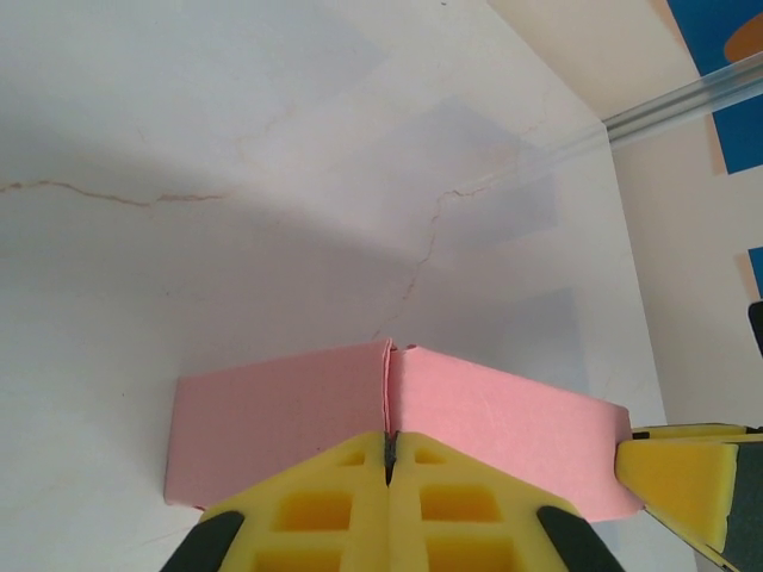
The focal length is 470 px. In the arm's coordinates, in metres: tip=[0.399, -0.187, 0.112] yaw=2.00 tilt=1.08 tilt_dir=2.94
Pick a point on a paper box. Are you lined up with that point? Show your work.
Paper box: at (501, 417)
Where the gripper would land if lowered vertically: (237, 458)
Offset right in the picture ≈ 0.050 m
Offset up in the picture ≈ 0.010 m
Picture right, in the arm's axes = (cos(yaw), sin(yaw)) = (cos(2.00), sin(2.00)) = (-0.416, 0.909)
Picture up, in the arm's axes = (-sin(yaw), cos(yaw)) = (-0.909, -0.416)
Move = offset right * picture right + offset up * picture up = 0.050 * (-0.416, 0.909) + 0.010 * (-0.909, -0.416) = (-0.030, 0.041) m
New position = tip + move = (0.399, -0.187) + (-0.030, 0.041) = (0.369, -0.146) m
Length of the move = sqrt((-0.030)^2 + 0.041^2) = 0.051 m
Lined up (within 0.02 m)? 0.051 >= 0.02, so no
